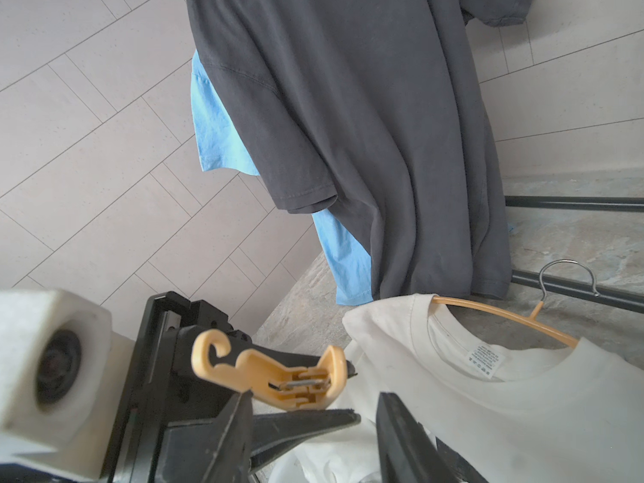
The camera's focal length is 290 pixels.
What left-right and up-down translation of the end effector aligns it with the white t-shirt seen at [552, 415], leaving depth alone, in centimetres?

The offset is 20.2 centimetres to the right and 14.3 centimetres down.

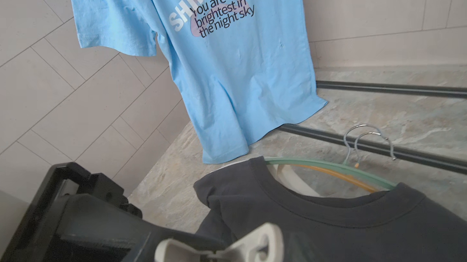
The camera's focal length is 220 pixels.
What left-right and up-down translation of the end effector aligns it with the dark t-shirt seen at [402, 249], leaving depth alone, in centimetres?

The offset is 18.3 centimetres to the right and 12.1 centimetres down.

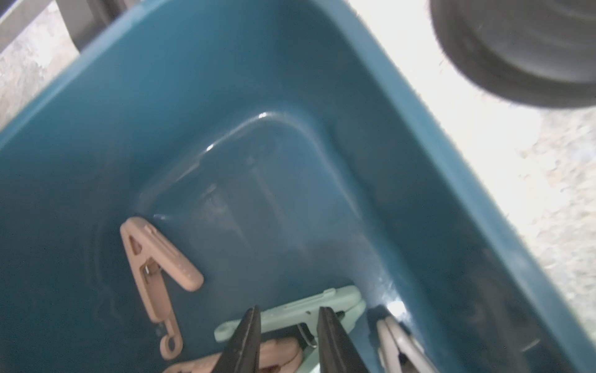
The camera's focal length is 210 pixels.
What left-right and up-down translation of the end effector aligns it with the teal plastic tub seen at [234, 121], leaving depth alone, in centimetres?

The offset is 3.2 centimetres to the left and 7.1 centimetres up.

